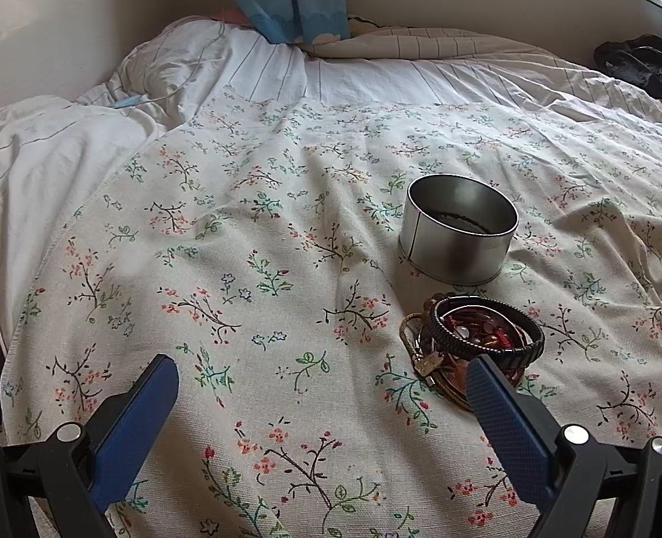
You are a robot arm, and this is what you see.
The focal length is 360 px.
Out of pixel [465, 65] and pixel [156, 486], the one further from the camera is pixel [465, 65].
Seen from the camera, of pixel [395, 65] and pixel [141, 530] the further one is pixel [395, 65].
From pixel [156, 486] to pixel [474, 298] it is 0.23 meters.
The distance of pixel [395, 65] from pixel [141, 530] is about 0.96 meters.
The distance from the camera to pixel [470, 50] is 0.80 meters.
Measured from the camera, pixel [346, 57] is 0.86 meters away.
